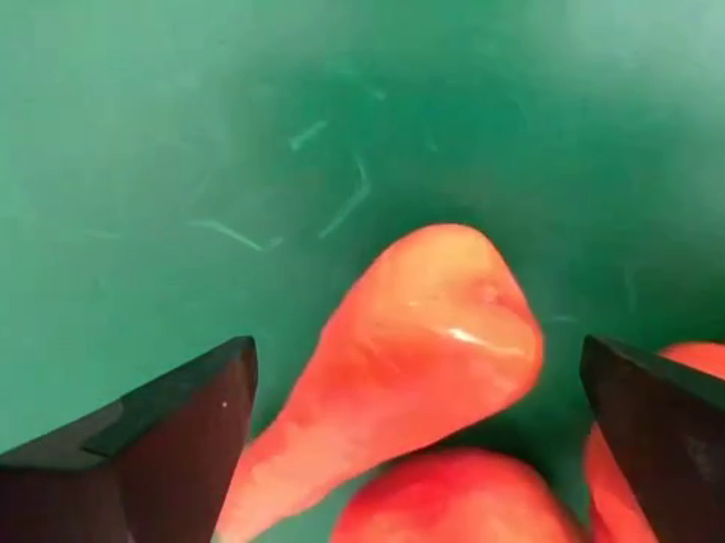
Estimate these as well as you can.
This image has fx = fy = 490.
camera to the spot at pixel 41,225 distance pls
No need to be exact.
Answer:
roughly 14 centimetres
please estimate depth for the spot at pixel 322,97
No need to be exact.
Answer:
roughly 11 centimetres
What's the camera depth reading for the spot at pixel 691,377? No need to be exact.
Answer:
roughly 8 centimetres
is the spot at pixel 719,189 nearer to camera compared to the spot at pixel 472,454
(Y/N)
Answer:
Y
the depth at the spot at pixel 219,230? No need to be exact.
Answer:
roughly 13 centimetres
